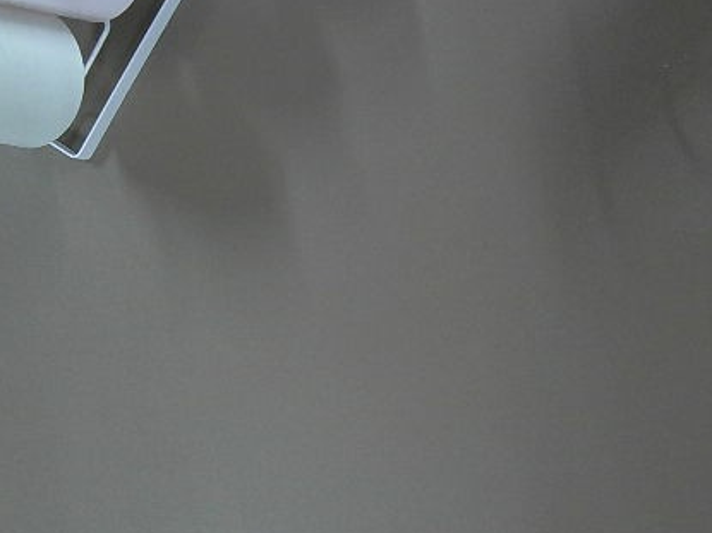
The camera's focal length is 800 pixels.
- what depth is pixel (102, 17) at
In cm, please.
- around 41.9 cm
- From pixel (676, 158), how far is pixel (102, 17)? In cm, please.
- around 32.2 cm
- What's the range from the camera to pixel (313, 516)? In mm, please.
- around 488 mm
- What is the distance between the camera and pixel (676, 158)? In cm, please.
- around 44.4 cm
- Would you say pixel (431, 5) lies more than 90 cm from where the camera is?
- no
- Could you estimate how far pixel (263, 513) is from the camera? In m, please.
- around 0.494 m
